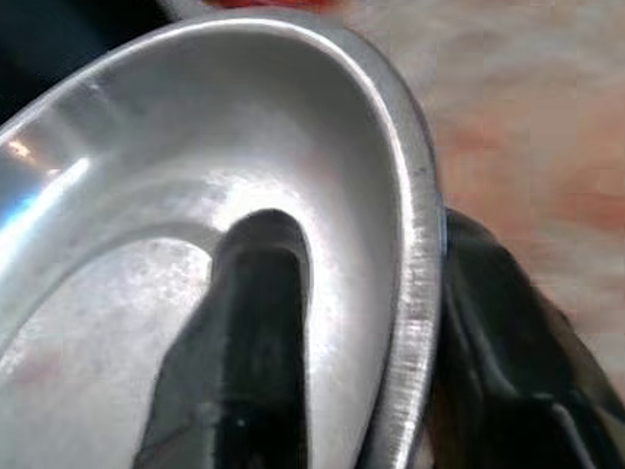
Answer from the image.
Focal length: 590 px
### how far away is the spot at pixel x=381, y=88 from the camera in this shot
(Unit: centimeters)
10.5 centimeters.

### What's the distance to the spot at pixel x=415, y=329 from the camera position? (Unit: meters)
About 0.069 meters from the camera.

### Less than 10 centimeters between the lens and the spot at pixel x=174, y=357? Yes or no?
Yes

